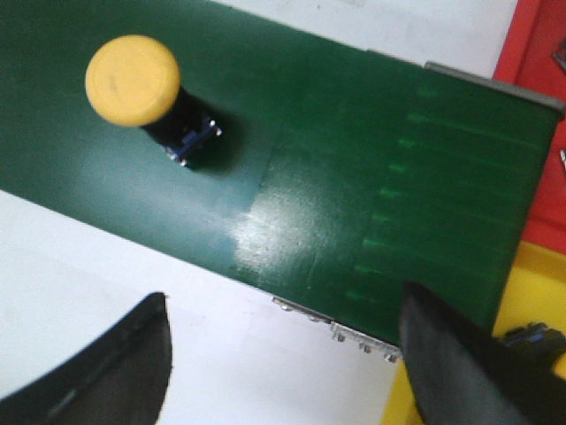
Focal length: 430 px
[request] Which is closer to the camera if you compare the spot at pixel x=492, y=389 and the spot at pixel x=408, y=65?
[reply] spot at pixel x=492, y=389
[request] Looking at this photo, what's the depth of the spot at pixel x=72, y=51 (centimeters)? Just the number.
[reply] 25.5
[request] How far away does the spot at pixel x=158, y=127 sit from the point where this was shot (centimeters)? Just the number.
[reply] 19.1
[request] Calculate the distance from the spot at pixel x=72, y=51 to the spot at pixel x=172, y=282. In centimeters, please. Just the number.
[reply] 15.8
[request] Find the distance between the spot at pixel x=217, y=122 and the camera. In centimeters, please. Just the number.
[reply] 24.4
